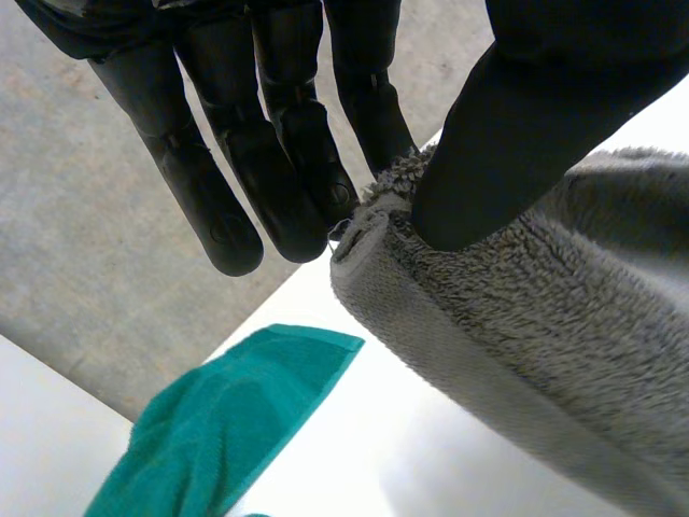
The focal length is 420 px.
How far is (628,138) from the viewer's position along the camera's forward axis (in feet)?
1.176

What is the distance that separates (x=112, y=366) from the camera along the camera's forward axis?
0.640 m

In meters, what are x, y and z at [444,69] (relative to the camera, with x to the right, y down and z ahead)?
(0.171, -0.334, 0.730)

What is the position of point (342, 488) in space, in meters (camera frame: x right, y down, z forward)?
(-0.002, 0.156, 0.289)

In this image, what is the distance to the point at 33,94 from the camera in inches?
21.39

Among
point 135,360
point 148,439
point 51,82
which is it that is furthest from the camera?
point 135,360

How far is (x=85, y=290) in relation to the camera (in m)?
0.608

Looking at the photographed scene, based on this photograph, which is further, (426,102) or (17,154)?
(426,102)

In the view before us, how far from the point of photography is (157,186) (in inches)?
24.16

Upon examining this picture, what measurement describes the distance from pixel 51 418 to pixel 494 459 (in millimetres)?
539

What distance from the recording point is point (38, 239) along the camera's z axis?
57.6 cm

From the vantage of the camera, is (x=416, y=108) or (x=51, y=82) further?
(x=416, y=108)

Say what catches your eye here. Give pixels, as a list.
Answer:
- towel (538, 357)

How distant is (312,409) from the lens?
374mm

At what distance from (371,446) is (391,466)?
0.026 m

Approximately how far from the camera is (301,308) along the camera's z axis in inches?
22.34

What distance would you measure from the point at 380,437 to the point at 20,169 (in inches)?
22.69

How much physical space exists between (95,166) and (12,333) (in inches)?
10.31
